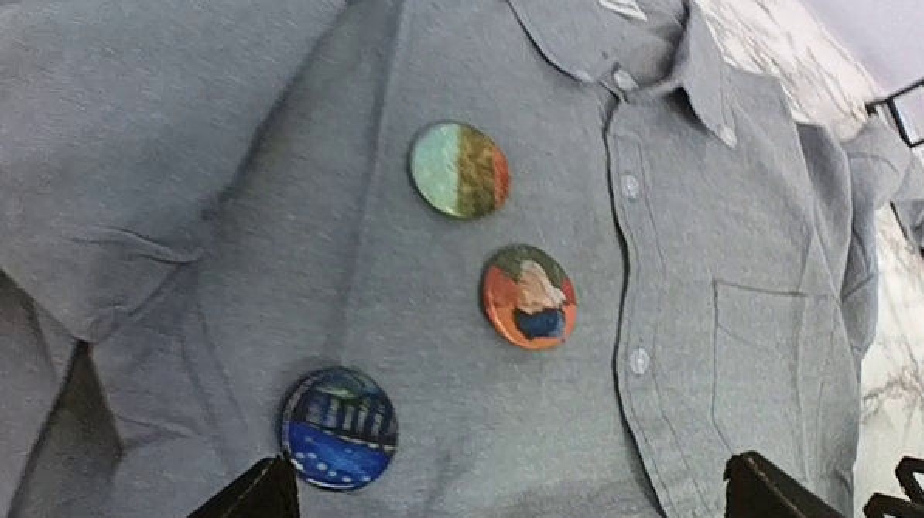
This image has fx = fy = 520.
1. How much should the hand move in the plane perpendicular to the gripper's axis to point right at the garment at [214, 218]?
Left: 0.106 meters, then up: 0.018 meters.
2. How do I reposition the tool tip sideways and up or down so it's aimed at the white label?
Right: 0.063 meters, then up: 0.086 meters.
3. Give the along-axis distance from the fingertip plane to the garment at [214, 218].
About 0.090 meters.
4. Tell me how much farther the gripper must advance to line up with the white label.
About 0.264 meters.
